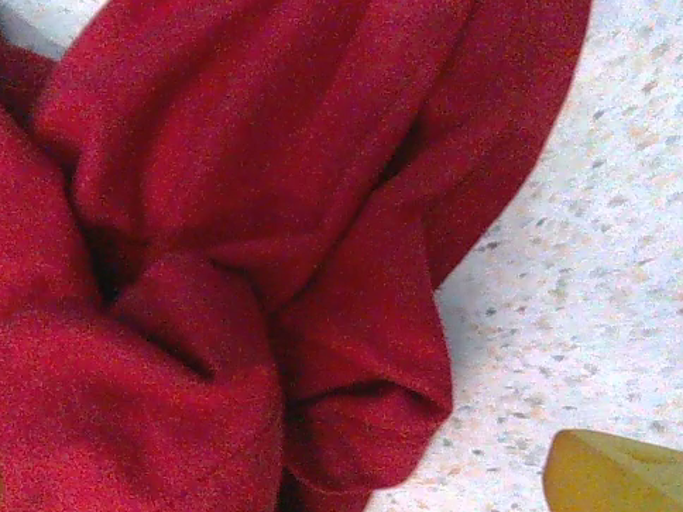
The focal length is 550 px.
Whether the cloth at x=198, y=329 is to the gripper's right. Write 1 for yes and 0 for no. 0
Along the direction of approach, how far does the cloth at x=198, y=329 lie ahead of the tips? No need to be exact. About 0.05 m.
